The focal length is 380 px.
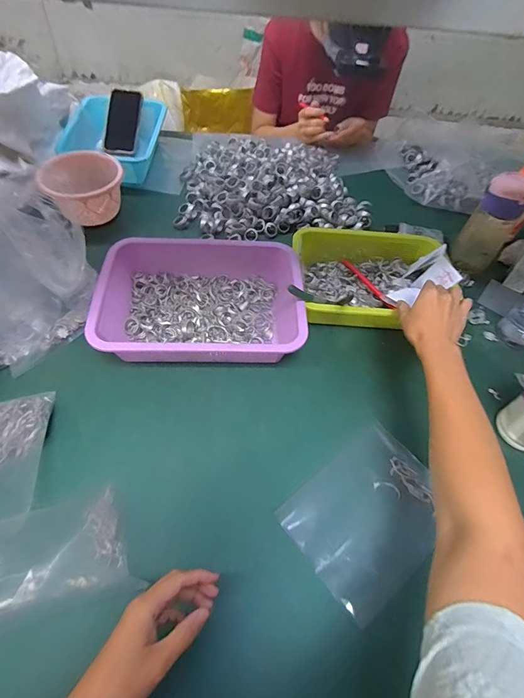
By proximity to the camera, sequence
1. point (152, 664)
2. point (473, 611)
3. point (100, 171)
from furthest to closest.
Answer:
point (100, 171)
point (152, 664)
point (473, 611)

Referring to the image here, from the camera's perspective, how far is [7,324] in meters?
0.557

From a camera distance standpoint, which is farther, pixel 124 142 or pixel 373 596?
pixel 124 142

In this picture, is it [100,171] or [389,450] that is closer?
[389,450]

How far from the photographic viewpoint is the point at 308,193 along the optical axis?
779 millimetres

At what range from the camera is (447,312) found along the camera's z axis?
18.67 inches

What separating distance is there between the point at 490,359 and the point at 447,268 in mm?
165

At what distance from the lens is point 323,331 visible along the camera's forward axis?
2.064 ft

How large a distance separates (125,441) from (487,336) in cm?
60.4

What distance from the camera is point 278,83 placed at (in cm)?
102.3

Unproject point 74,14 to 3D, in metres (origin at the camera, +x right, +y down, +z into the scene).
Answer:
(-0.727, -1.296, 1.466)

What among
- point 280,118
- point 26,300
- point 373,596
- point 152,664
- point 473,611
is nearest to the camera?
point 473,611

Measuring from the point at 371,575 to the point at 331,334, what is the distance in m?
0.346

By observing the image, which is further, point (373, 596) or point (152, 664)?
point (373, 596)

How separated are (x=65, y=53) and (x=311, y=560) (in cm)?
204.7

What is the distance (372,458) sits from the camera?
1.663 ft

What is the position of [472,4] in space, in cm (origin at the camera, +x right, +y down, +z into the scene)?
(11.9, -19.5, 21.4)

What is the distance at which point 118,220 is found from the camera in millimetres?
773

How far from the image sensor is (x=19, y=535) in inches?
15.86

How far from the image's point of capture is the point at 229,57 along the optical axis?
1.585m

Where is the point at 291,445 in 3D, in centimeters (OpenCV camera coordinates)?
(4.1, 13.2, 51.8)

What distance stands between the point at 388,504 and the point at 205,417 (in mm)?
263

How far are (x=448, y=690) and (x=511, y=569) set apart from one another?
0.093 m
